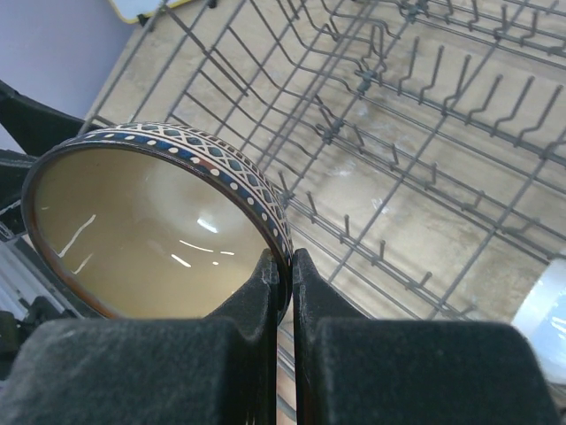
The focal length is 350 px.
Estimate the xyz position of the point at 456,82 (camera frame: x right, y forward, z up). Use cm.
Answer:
(20.5, 42.1, 16.5)

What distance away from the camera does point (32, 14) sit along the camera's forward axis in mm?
594

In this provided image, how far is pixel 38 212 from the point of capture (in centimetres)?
14.1

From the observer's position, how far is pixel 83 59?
2.229ft

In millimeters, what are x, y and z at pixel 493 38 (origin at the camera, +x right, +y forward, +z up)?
(247, 415, 216)

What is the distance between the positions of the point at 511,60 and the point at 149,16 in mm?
624

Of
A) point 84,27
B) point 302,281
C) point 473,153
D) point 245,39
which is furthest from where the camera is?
point 84,27

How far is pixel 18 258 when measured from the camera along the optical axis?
0.683 meters

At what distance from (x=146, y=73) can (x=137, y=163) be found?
59.8cm

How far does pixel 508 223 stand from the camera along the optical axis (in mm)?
370

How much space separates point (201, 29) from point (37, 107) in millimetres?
406

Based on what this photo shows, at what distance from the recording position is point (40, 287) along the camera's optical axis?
640mm

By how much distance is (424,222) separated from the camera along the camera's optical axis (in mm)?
405

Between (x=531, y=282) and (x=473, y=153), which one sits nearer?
(x=531, y=282)

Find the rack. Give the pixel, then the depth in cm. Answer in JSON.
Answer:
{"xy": [424, 133], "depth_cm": 42.4}

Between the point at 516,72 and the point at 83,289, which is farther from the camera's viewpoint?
the point at 516,72

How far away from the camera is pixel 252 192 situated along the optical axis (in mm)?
122

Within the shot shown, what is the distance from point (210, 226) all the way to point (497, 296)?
12.83 inches
